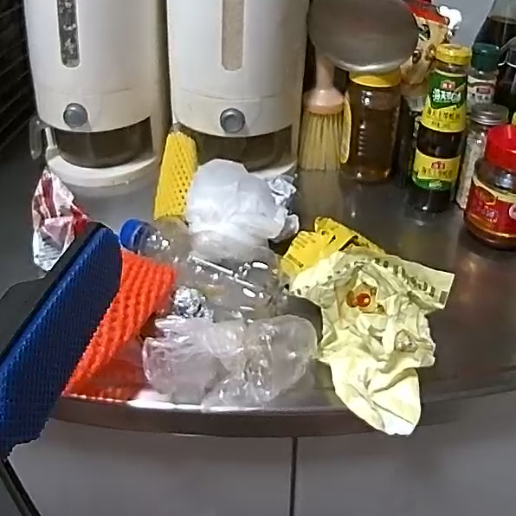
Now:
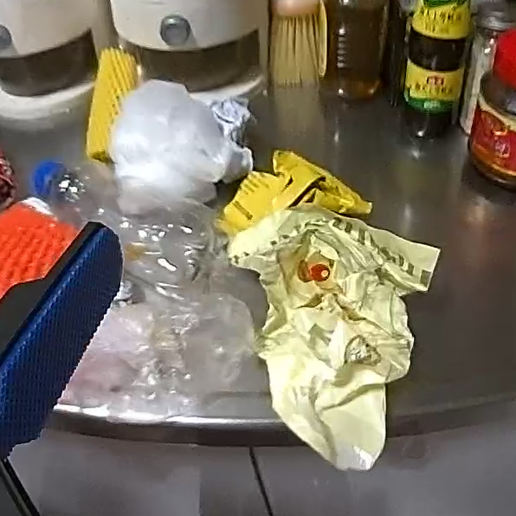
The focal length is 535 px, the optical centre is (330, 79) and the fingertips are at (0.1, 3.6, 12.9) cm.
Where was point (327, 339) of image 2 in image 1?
[378, 337]
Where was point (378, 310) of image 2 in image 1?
[409, 323]
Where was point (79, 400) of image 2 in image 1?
[174, 398]
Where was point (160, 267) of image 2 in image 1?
[242, 296]
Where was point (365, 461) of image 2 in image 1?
[407, 429]
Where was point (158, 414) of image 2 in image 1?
[245, 405]
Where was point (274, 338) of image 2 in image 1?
[329, 348]
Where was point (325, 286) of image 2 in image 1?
[367, 309]
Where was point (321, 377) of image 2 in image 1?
[372, 367]
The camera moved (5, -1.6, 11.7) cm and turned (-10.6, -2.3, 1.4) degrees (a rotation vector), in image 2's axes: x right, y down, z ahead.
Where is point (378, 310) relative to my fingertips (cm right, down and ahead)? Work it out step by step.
Same point in image 1: (409, 323)
Lens distortion: too large to triangulate
Depth ≈ 26.1 cm
Right of the camera ≈ 2.5 cm
Down from the camera ≈ 12.1 cm
Offset = (right, down, depth) − fingertips = (2.5, 12.1, 26.1) − (0.1, 3.6, 12.9) = (2.4, 8.5, 13.2) cm
Between the fingers? no
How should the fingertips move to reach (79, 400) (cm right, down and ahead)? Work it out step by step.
Same point in image 1: (174, 398)
Lens distortion: too large to triangulate
Depth ≈ 23.7 cm
Right of the camera ≈ -14.2 cm
Down from the camera ≈ 18.1 cm
Offset = (right, down, depth) − fingertips = (-14.2, 18.1, 23.7) − (0.1, 3.6, 12.9) = (-14.3, 14.5, 10.8) cm
Between the fingers? no
